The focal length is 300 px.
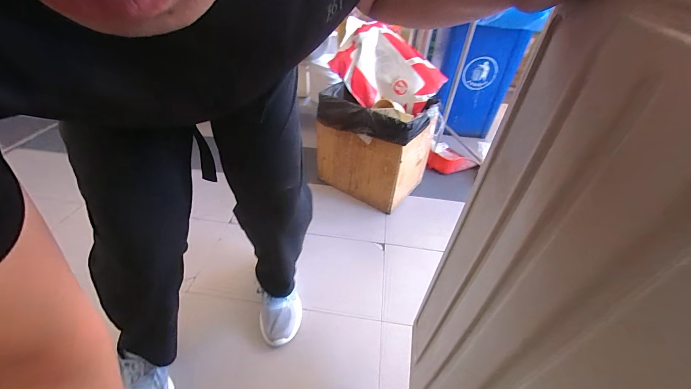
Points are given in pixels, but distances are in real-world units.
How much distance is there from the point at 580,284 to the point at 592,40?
0.170 meters

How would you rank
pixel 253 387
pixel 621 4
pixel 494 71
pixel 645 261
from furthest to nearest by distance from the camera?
pixel 494 71
pixel 253 387
pixel 621 4
pixel 645 261

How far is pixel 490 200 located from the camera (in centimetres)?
35.4

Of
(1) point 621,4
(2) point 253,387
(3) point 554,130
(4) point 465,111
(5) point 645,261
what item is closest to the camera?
(5) point 645,261

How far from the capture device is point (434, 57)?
1.743 meters

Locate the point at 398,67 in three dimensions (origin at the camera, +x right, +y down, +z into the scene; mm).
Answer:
(206, -498, 1179)

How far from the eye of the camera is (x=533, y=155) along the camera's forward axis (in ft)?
0.870

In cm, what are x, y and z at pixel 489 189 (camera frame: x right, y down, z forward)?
(17.3, -0.6, 36.1)

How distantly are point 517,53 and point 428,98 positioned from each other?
610 millimetres

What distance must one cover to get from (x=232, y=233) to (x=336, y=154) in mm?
518

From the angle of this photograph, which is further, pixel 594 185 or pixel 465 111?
pixel 465 111

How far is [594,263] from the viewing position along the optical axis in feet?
0.536

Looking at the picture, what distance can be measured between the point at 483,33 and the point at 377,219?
3.504 feet

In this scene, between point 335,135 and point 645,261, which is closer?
point 645,261

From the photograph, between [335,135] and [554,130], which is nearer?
[554,130]

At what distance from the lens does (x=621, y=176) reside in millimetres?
156

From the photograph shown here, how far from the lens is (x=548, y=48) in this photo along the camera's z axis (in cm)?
27.6

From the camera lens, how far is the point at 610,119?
0.173 meters

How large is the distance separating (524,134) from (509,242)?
10.6cm

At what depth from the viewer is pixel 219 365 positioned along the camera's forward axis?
858 mm

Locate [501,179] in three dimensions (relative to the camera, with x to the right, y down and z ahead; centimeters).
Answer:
(17.1, -1.6, 33.0)

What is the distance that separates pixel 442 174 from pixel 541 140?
1.288 m

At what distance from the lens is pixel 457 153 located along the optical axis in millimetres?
1480
